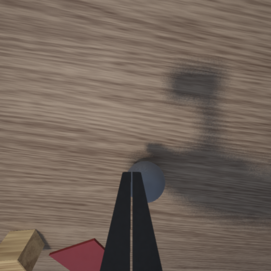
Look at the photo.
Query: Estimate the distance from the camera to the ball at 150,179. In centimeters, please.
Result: 14.2cm
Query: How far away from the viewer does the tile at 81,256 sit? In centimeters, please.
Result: 25.8cm
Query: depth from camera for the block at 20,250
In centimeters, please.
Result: 20.1cm
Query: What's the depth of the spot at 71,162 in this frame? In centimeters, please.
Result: 17.7cm
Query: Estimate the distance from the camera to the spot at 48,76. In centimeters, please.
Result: 13.5cm
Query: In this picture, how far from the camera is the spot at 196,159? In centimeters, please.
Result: 17.8cm
